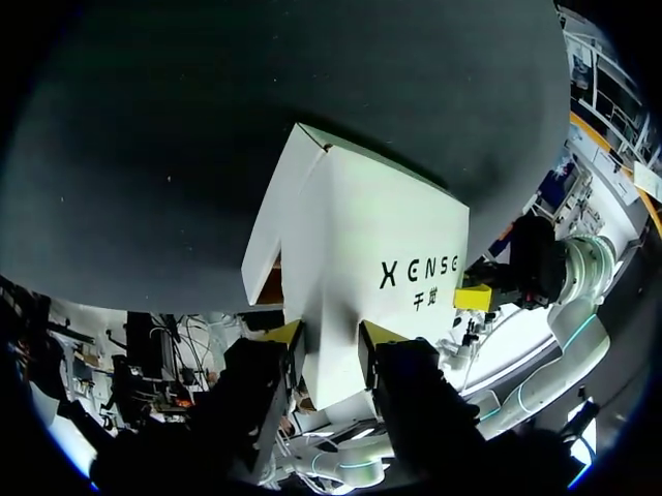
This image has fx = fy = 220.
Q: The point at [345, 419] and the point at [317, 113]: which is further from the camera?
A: Of the pair the point at [345, 419] and the point at [317, 113], the one farther out is the point at [345, 419].
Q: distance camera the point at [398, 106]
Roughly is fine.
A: In this image, the depth of the point at [398, 106] is roughly 13 centimetres.
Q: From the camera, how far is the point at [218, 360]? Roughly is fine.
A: The z-distance from the camera to the point at [218, 360] is 79 centimetres.
